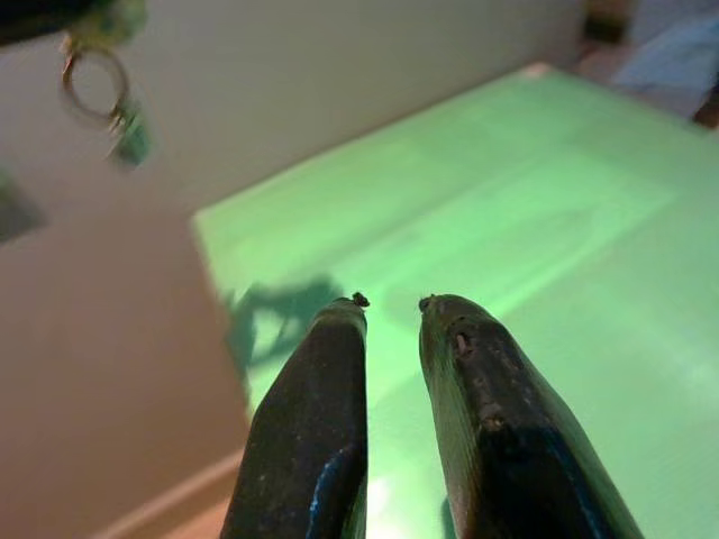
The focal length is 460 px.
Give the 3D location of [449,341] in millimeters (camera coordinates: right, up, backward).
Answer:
(15, -13, -74)

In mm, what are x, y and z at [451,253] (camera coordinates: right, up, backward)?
(76, 9, -370)

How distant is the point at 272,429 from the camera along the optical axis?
0.200 feet

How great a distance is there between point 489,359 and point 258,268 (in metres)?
0.354

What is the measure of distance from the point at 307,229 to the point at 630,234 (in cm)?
27.3

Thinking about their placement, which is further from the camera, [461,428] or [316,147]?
[316,147]

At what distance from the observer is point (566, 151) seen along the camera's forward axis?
0.432 m

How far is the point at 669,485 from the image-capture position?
22.4 cm

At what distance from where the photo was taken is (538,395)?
0.061 meters

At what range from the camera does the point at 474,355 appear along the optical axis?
68 millimetres

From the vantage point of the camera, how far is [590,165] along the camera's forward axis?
41.0 centimetres

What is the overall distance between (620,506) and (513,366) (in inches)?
0.81

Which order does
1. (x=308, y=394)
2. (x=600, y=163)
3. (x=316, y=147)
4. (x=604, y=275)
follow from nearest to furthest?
(x=308, y=394)
(x=604, y=275)
(x=600, y=163)
(x=316, y=147)

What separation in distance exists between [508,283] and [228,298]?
228 mm

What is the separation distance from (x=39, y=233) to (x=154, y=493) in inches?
24.29

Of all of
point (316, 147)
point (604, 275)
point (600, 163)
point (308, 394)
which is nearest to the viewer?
point (308, 394)

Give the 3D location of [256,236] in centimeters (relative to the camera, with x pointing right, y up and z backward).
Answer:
(-9.9, 2.7, -43.9)

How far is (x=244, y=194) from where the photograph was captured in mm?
490

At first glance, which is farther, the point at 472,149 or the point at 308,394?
the point at 472,149

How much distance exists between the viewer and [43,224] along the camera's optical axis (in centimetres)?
44.3

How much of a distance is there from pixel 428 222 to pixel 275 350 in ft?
0.568

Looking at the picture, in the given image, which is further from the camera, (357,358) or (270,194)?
(270,194)

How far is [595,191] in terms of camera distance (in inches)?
15.16
